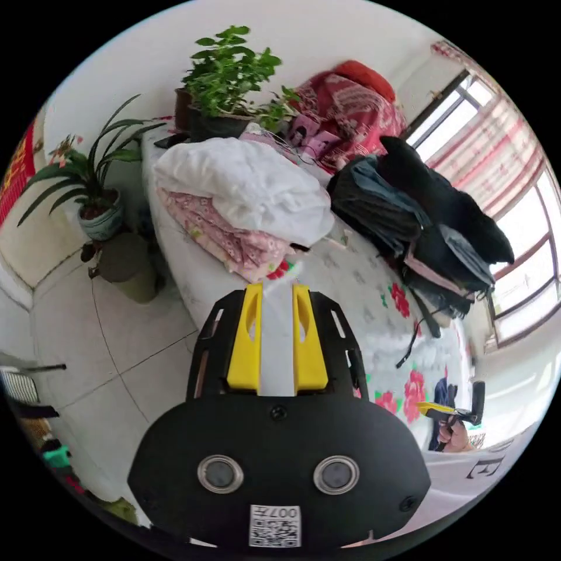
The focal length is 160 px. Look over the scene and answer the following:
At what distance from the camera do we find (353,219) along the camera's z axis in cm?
45.3

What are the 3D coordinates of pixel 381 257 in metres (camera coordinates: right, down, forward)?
(0.318, -0.090, 0.468)

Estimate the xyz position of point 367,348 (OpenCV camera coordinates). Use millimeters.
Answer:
(166, 124, 282)

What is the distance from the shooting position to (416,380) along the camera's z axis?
334 millimetres

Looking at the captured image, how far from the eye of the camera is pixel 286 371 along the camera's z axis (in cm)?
19.0

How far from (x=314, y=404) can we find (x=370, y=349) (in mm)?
299

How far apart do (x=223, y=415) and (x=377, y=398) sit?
33.1 cm

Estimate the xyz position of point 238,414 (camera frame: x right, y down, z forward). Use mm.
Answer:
(-15, 44, 44)

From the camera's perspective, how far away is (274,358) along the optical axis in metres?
0.191

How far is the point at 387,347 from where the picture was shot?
1.017 ft

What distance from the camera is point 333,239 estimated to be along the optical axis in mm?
387

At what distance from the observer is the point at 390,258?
49.0 cm

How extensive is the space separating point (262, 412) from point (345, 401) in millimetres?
30

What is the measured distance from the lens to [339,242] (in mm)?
392

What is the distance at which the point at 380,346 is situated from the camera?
300mm
